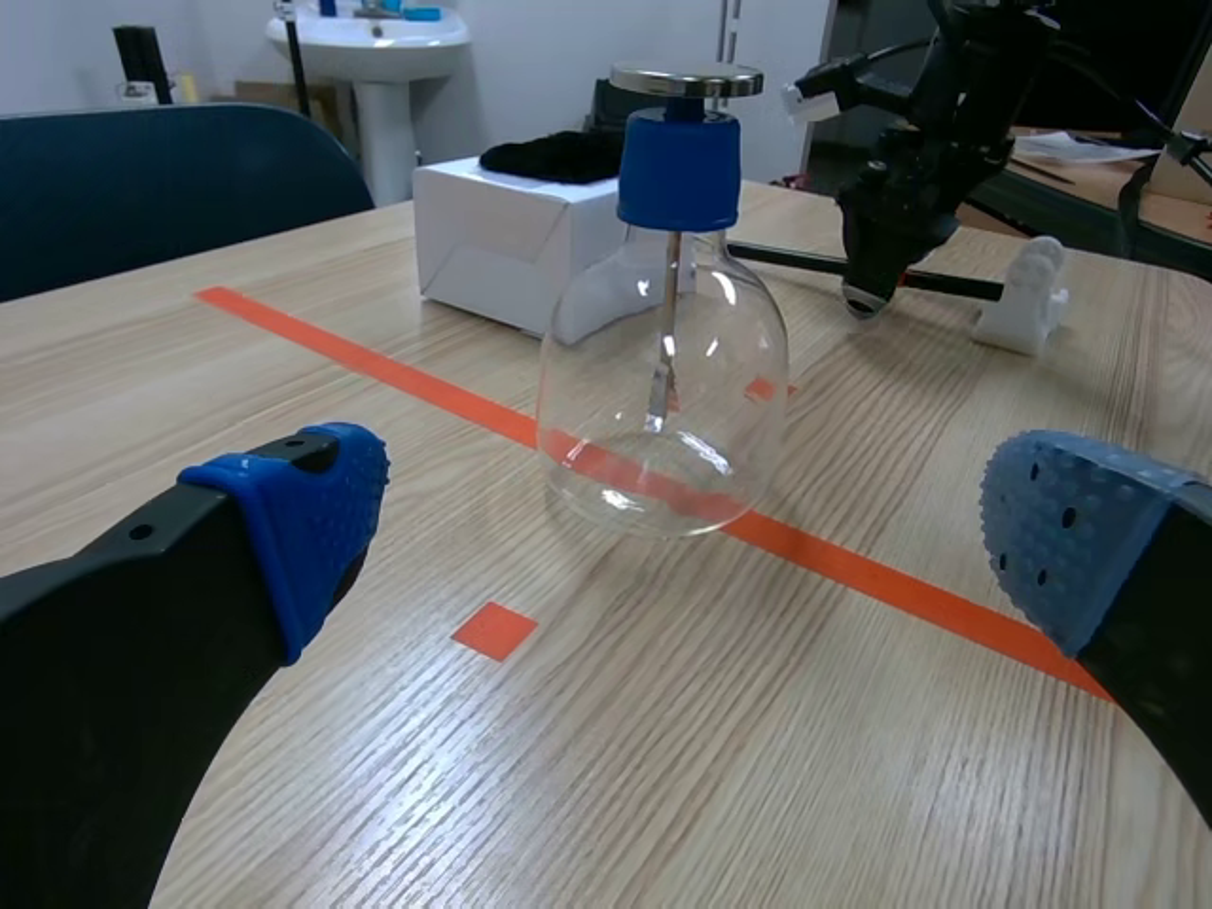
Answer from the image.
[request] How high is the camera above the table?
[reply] 17.7 cm
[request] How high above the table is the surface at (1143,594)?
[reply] 12.4 cm
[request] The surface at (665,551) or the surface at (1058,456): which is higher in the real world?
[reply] The surface at (1058,456)
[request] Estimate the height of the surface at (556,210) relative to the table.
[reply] 7.5 cm
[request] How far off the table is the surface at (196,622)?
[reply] 11.9 cm
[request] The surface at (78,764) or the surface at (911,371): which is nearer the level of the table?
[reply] The surface at (911,371)
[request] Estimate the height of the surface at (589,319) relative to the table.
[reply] 7.8 cm
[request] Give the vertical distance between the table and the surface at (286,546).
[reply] 11.7 cm
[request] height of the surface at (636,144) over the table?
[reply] 13.3 cm
